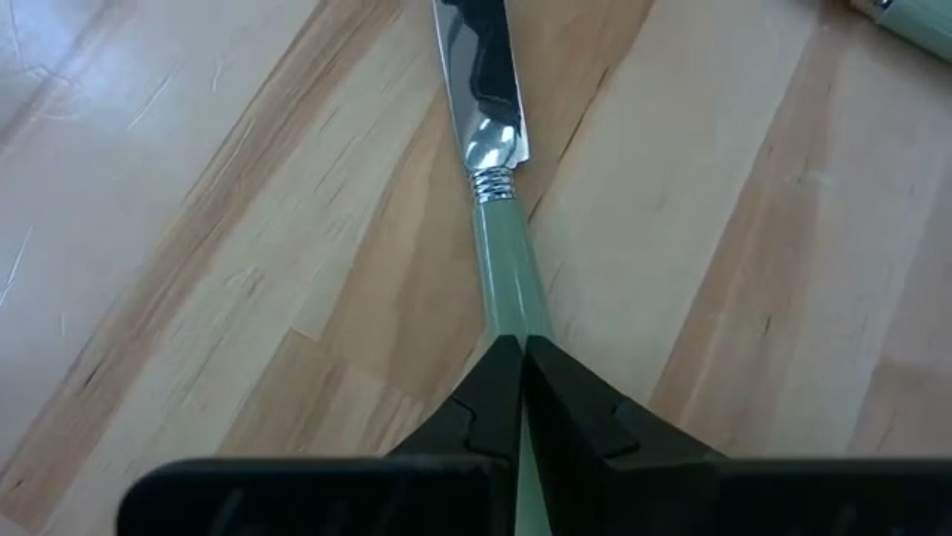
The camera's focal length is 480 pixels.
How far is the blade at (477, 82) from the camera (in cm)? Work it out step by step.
Actual size ≈ 1.7 cm
Edge pixels: (448, 88), (515, 76)
Size in the image = √((515 - 448)² + (88 - 76)²) = 68 px
Distance = focal length × actual size / size in the image = 480 × 1.7 / 68 = 12.0 cm
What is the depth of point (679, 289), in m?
0.113
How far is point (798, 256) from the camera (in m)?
0.114
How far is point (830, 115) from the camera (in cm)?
11.9
